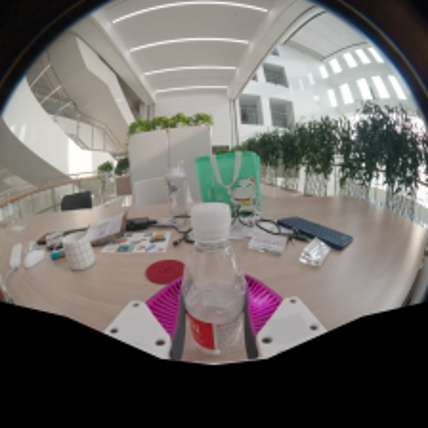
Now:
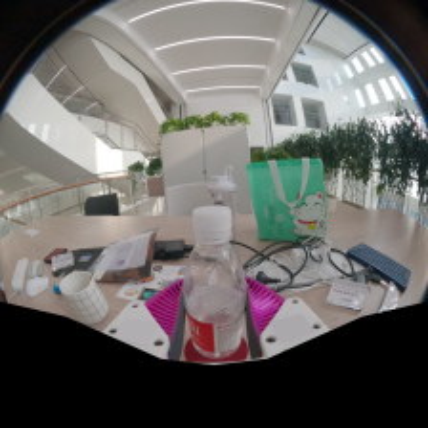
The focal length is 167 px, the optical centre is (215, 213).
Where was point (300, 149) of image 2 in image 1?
[263, 148]
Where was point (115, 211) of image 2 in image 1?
[89, 206]
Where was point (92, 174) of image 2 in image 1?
[64, 175]
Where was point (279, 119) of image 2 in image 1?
[246, 119]
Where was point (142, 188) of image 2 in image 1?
[110, 188]
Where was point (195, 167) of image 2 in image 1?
[161, 165]
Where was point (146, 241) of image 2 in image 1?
[120, 218]
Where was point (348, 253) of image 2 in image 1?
[279, 222]
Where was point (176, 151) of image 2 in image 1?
[143, 151]
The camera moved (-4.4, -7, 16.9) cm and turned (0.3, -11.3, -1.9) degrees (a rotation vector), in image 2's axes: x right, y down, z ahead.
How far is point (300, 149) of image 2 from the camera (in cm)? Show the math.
Match in image 1: (263, 148)
Lens distortion: too large to triangulate
Depth ≈ 337.6 cm
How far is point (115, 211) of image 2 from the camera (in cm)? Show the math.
Match in image 1: (89, 206)
Lens distortion: too large to triangulate
Depth ≈ 134.7 cm
